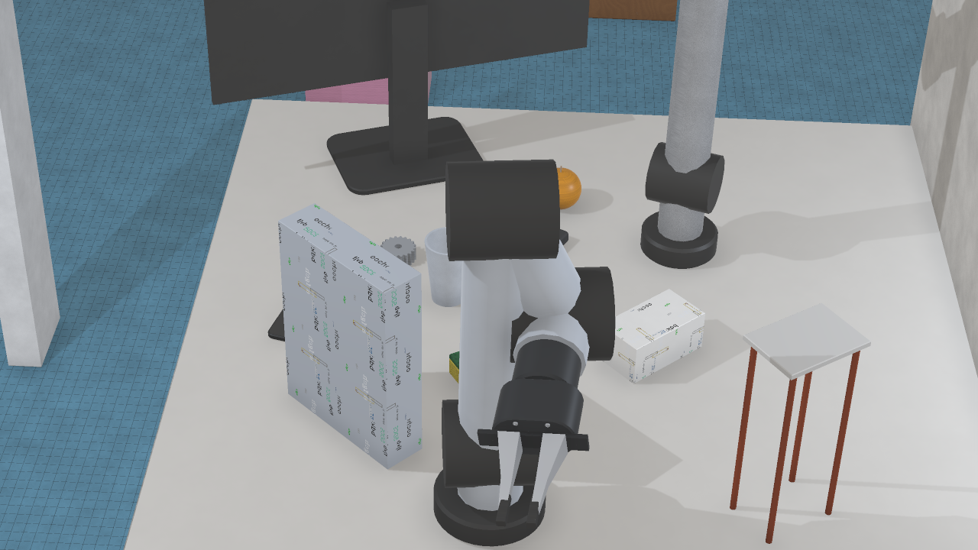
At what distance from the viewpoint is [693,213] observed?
2.649m

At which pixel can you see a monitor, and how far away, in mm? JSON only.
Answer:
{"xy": [380, 49], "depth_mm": 2769}

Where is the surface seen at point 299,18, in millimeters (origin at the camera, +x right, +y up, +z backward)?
(-276, 372, -2695)

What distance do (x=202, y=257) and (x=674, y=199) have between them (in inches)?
68.91

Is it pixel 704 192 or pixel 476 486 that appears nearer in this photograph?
pixel 476 486

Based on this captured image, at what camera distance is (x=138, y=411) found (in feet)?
12.152

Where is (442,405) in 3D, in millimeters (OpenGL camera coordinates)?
(-55, -155, -2202)

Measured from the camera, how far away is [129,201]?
4299mm

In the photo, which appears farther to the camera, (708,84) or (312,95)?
(312,95)

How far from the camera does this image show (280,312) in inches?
101.12

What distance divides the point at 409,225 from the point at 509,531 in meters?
0.681

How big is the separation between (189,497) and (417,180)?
742 millimetres

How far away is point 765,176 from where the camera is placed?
2.879m

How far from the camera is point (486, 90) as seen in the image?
4732 mm

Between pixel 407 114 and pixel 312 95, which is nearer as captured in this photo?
pixel 407 114

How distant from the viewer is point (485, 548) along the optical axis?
2.216 metres

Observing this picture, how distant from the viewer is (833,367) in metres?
2.504

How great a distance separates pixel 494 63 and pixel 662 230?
2229 mm
